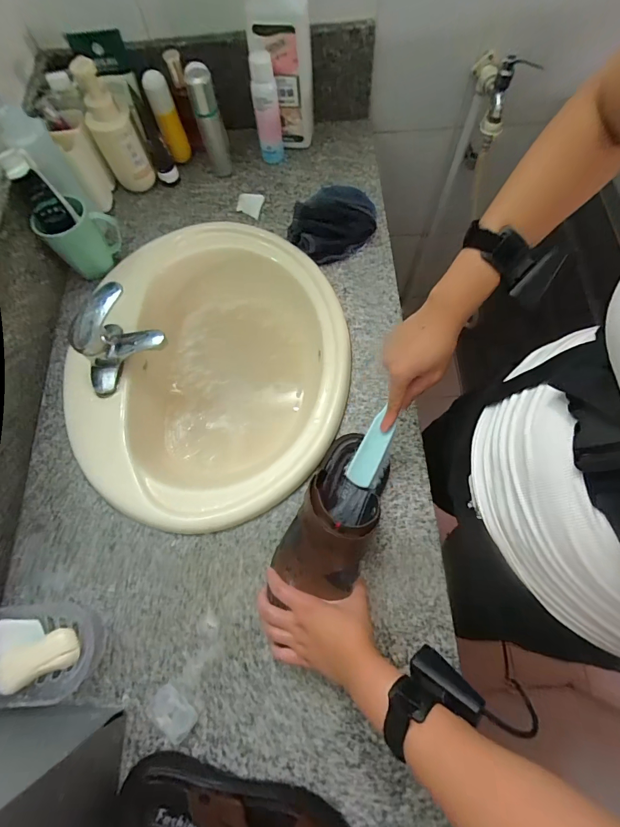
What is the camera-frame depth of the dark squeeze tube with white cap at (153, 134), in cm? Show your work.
Edge pixels: (136, 82), (172, 186)
Physical size parallel to the image plane: about 20.1 cm
Size in the image = sqrt((172 - 136)^2 + (186 - 82)^2) = 110 px
Focal length: about 390 px
Distance = focal length * physical size / size in the image = 390 * 20.1 / 110 = 71.3 cm
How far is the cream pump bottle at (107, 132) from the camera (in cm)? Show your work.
Edge pixels: (75, 58), (146, 192)
Physical size parallel to the image plane: about 26.6 cm
Size in the image = sqrt((146 - 75)^2 + (192 - 58)^2) = 152 px
Distance = focal length * physical size / size in the image = 390 * 26.6 / 152 = 68.2 cm
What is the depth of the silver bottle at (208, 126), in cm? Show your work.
Edge pixels: (192, 61), (224, 177)
Physical size parallel to the image plane: about 21.6 cm
Size in the image = sqrt((224 - 192)^2 + (177 - 61)^2) = 120 px
Distance = focal length * physical size / size in the image = 390 * 21.6 / 120 = 70.2 cm
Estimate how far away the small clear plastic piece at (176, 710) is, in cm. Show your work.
Edge pixels: (155, 692), (190, 733)
Physical size parallel to the image plane: about 6.4 cm
Size in the image = sqrt((190 - 155)^2 + (733 - 692)^2) = 54 px
Distance = focal length * physical size / size in the image = 390 * 6.4 / 54 = 46.2 cm
